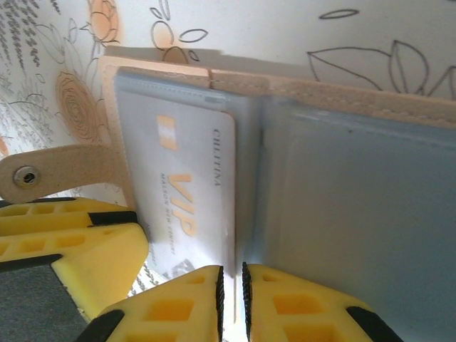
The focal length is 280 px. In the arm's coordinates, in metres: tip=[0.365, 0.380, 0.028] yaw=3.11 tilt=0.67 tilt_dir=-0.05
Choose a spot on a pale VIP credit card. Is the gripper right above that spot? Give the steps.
Pale VIP credit card: pixel (179, 145)
Spot straight below the gripper: (238, 272)
Gap right in the picture ≈ -0.022 m
Gap up in the picture ≈ 0.041 m
Picture right, in the arm's axes = (cos(yaw), sin(yaw)) = (cos(3.11), sin(3.11)) = (-1.000, 0.032)
Picture up, in the arm's axes = (-sin(yaw), cos(yaw)) = (-0.032, -1.000)
Move = gap right × picture right + gap up × picture up = -0.022 × (-1.000, 0.032) + 0.041 × (-0.032, -1.000) = (0.021, -0.042) m
Target = tip + move = (0.365, 0.380) + (0.021, -0.042) = (0.386, 0.338) m
Distance to move = √(0.021² + (-0.042)²) = 0.047 m
Lined up (within 0.02 m)? 0.047 ≥ 0.02, so no
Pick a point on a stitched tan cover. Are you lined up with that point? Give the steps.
Stitched tan cover: pixel (409, 108)
Spot straight below the gripper: (238, 272)
Gap right in the picture ≈ 0.037 m
Gap up in the picture ≈ 0.058 m
Picture right, in the arm's axes = (cos(yaw), sin(yaw)) = (cos(3.11), sin(3.11)) = (-1.000, 0.032)
Picture up, in the arm's axes = (-sin(yaw), cos(yaw)) = (-0.032, -1.000)
Move = gap right × picture right + gap up × picture up = 0.037 × (-1.000, 0.032) + 0.058 × (-0.032, -1.000) = (-0.039, -0.057) m
Target = tip + move = (0.365, 0.380) + (-0.039, -0.057) = (0.326, 0.323) m
Distance to move = √((-0.039)² + (-0.057)²) = 0.069 m
Lined up (within 0.02 m)? 0.069 ≥ 0.02, so no
